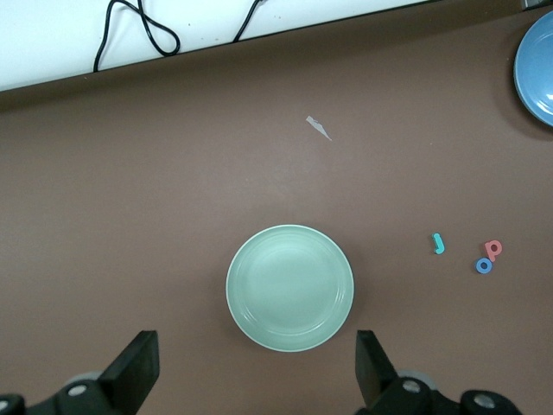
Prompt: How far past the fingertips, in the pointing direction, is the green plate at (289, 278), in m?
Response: 0.370 m

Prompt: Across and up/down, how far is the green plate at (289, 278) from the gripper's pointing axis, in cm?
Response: right: 2.5 cm; down: 7.9 cm

